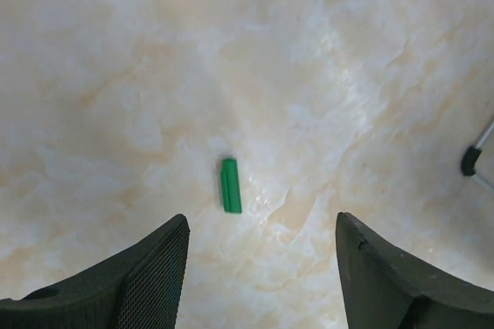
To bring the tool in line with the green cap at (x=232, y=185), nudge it left.
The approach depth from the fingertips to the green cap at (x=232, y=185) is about 9 centimeters.
